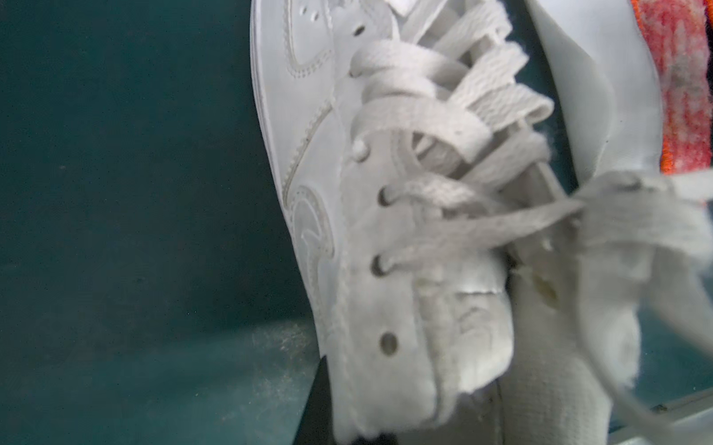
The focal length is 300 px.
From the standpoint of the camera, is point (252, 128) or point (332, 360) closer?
point (332, 360)

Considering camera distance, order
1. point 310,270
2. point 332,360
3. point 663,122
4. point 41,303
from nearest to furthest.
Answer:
point 332,360
point 310,270
point 41,303
point 663,122

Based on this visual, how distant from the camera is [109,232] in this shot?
128 millimetres

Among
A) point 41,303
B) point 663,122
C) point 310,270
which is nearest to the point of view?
point 310,270

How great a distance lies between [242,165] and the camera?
0.143 m

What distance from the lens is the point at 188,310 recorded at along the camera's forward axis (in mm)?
139

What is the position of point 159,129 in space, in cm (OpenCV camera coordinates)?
(-9.1, -4.0, 13.2)

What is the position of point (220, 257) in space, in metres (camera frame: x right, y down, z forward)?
(-0.066, 0.015, 0.142)

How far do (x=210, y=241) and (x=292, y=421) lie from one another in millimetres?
96

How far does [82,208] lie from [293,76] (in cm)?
10.8

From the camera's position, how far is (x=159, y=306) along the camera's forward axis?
0.136 meters

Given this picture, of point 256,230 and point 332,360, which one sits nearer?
point 332,360

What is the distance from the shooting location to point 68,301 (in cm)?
12.5

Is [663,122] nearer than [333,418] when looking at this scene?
No

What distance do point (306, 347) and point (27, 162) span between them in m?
0.145

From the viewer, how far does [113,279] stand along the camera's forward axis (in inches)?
5.09

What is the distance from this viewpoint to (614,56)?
0.190m

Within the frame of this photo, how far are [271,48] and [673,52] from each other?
0.280 meters

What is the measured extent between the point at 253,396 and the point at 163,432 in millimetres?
41

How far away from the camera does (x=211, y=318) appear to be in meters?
0.143

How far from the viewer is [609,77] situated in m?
0.189

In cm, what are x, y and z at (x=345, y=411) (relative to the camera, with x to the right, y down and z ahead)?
(-0.2, 3.6, 6.3)

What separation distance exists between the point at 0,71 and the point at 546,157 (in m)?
0.201
